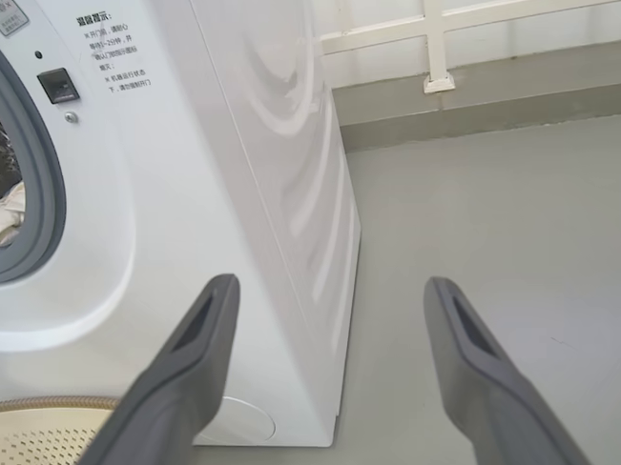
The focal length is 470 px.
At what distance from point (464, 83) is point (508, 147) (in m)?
0.211

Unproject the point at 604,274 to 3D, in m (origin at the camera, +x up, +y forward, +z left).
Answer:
(-0.058, 0.622, -0.399)

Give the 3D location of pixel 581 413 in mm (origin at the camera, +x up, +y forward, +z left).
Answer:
(-191, 488, -286)

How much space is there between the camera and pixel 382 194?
918mm

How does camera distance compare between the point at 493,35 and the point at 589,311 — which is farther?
the point at 493,35

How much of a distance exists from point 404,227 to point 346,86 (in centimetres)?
46.8

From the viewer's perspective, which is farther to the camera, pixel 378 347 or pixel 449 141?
pixel 449 141

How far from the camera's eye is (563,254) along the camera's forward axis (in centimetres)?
67.2

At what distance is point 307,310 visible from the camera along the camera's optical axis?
1.550 ft

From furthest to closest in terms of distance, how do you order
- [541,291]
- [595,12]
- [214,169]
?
[595,12] > [541,291] > [214,169]

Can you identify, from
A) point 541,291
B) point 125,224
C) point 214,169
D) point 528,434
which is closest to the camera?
point 528,434

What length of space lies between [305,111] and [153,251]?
250mm

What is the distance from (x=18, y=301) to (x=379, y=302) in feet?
1.486

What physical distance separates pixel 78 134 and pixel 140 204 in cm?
6.5

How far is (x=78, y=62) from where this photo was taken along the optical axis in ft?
0.897

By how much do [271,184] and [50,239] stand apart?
0.194 metres

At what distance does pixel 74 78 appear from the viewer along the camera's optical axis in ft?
0.982

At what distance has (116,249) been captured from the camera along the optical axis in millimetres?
383

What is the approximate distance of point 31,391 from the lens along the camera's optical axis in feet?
1.748

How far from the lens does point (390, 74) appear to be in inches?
42.26

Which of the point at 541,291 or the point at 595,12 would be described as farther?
the point at 595,12

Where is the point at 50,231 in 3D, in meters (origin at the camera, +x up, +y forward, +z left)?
(0.001, 0.389, 0.218)

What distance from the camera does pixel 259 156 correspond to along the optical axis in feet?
1.253
